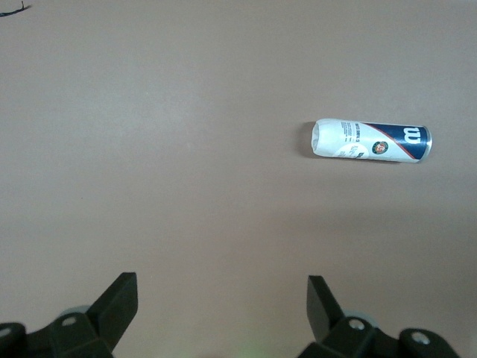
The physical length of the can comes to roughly 22.3 centimetres.
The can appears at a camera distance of 54.5 centimetres.
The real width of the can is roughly 6.9 centimetres.
